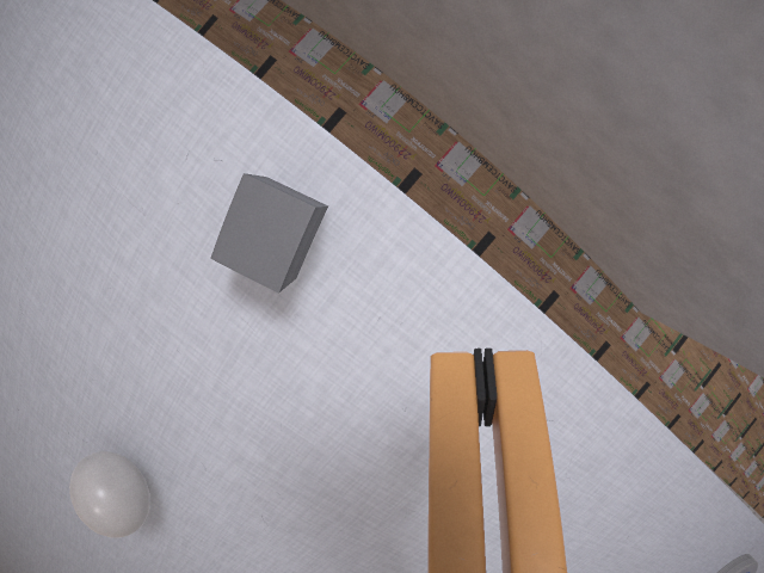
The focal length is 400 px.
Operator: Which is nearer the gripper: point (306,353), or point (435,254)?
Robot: point (435,254)
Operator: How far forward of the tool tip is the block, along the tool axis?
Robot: 5.8 cm
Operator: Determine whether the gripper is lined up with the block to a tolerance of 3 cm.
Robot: nope
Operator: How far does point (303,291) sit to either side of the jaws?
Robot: left 7.5 cm
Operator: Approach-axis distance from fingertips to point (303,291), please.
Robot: 6.8 cm
